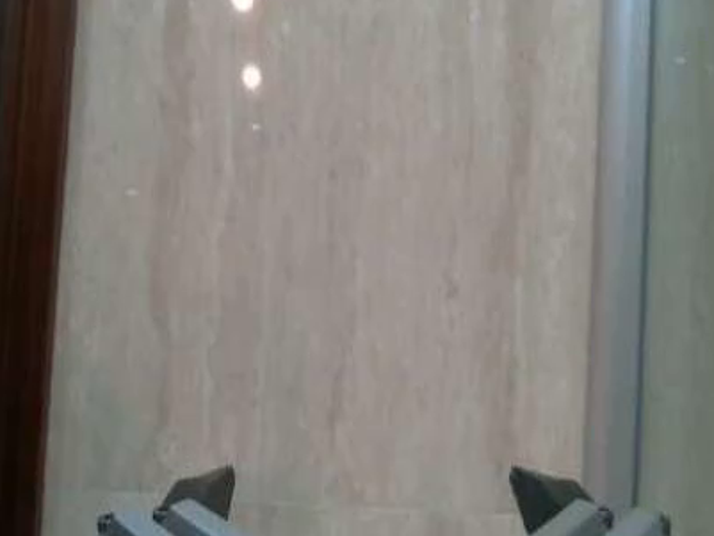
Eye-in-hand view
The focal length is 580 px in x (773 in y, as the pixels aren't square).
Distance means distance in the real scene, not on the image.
| distance between the spot at (203, 146) and the spot at (625, 75) | 43.7 cm |
| viewer distance to the spot at (446, 485) | 57.8 cm |
| the spot at (203, 146) camera range | 55.1 cm |
| the spot at (27, 355) depth value | 49.0 cm |
| the spot at (390, 494) camera distance | 56.7 cm |
| the spot at (625, 75) depth from viewpoint | 60.9 cm |
| camera depth of the spot at (136, 360) | 53.0 cm |
| the spot at (161, 18) depth estimate | 54.9 cm |
